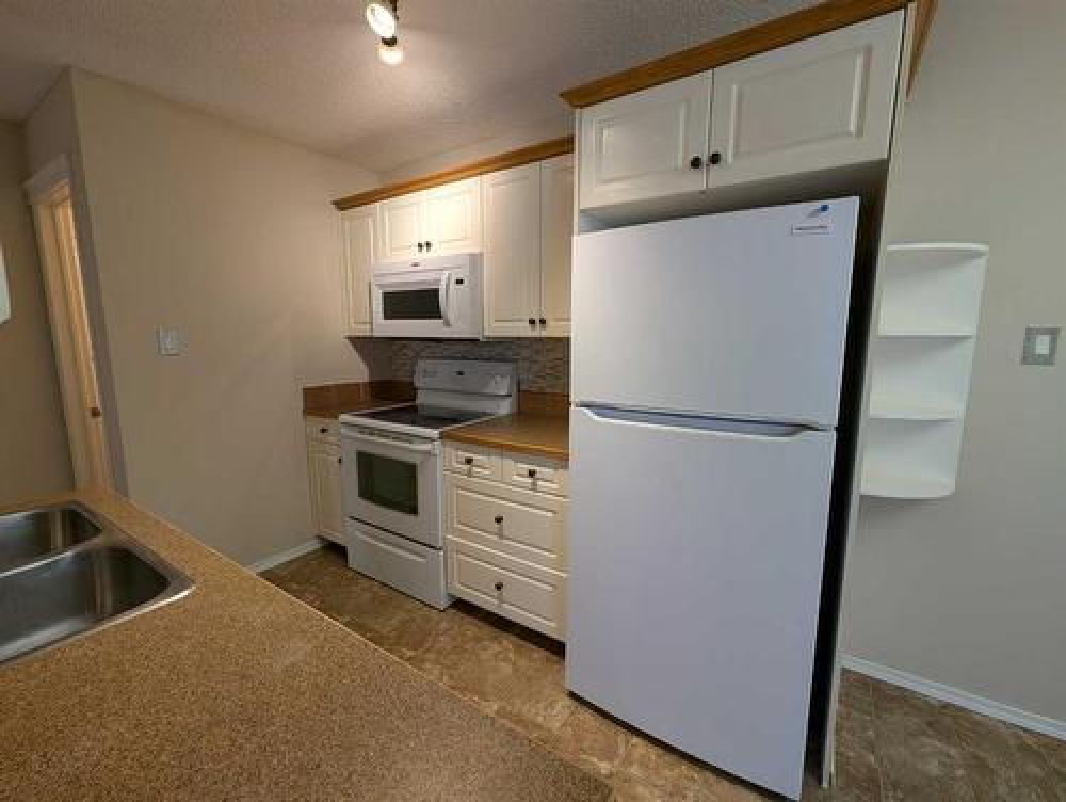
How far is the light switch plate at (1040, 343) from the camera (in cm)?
149.0
